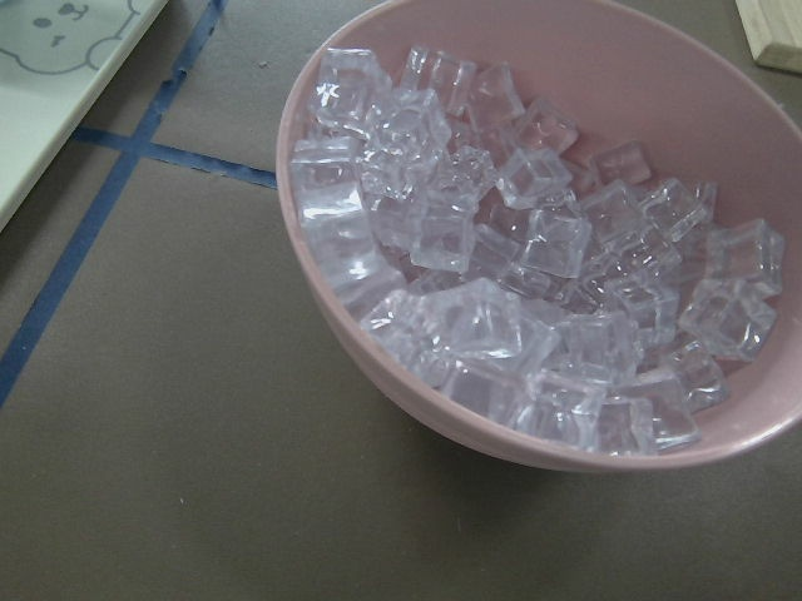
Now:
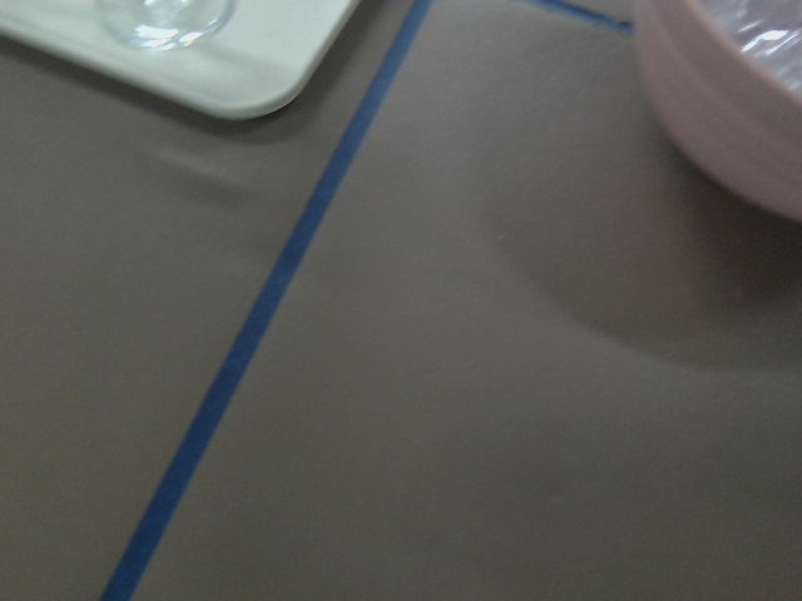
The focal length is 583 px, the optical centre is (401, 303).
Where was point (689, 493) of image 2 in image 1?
out of view
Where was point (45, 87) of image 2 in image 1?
out of view
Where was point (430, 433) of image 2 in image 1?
out of view
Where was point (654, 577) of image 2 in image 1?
out of view
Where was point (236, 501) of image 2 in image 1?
out of view
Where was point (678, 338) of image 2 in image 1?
out of view
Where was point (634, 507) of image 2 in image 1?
out of view
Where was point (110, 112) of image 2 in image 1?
out of view
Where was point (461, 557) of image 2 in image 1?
out of view
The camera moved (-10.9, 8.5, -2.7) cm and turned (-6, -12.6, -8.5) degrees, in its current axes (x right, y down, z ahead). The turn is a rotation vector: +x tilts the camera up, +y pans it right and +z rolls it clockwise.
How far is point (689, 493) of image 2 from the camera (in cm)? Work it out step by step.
Match in image 1: out of view, so can't triangulate
Depth ≈ 24.2 cm
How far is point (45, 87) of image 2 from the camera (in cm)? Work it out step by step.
Match in image 1: out of view, so can't triangulate
Depth ≈ 30.2 cm
